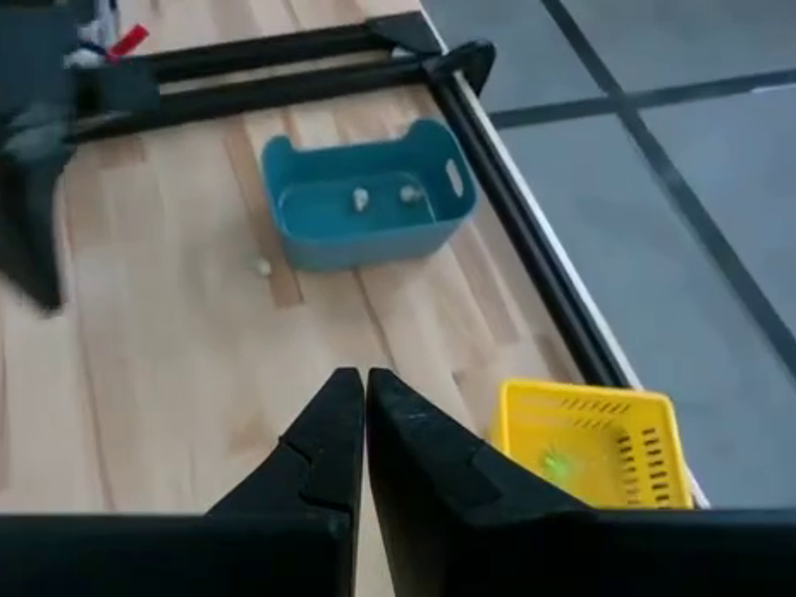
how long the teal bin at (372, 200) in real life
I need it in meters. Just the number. 0.162
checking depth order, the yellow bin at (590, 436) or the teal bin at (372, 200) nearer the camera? yellow bin
